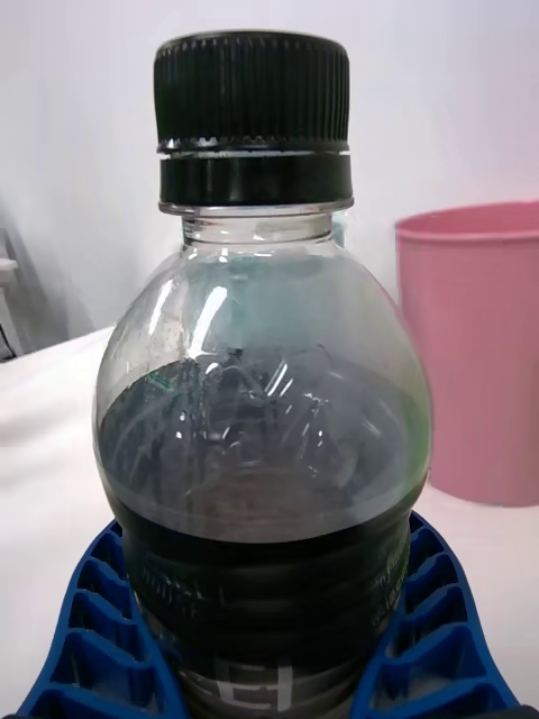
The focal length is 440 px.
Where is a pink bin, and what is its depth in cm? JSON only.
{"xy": [471, 298], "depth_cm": 29.8}
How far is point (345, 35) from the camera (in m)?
0.458
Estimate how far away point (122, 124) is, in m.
0.849
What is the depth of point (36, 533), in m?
0.408
